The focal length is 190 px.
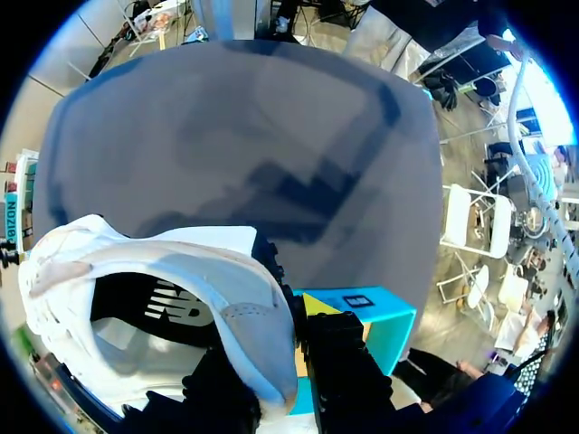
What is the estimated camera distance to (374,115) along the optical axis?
15.93 inches

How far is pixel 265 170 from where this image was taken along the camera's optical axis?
1.225 feet

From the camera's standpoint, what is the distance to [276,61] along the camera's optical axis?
1.171ft

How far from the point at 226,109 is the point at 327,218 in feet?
1.068

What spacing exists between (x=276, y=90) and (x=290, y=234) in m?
0.328

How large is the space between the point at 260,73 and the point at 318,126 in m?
0.199

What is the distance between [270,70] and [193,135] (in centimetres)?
24.5

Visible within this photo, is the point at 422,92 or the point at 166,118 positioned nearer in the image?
the point at 166,118

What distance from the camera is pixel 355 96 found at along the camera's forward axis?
39.3 centimetres

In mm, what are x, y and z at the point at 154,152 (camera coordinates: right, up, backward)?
(-300, 155, -333)

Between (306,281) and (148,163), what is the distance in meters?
0.444

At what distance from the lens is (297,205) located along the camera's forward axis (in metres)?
0.387

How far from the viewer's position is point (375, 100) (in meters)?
0.403

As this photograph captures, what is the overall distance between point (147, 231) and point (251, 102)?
36.9 centimetres

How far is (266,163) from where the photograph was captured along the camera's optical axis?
373mm

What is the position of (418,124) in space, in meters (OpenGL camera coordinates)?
(0.400, 0.298, -0.429)

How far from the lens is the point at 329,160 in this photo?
0.392 meters

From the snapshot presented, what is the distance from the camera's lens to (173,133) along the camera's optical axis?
337 mm

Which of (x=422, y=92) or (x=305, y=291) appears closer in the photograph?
(x=305, y=291)

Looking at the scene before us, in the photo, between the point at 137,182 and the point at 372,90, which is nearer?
the point at 137,182

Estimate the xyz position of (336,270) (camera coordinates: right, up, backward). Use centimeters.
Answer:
(10.7, -11.0, -40.8)
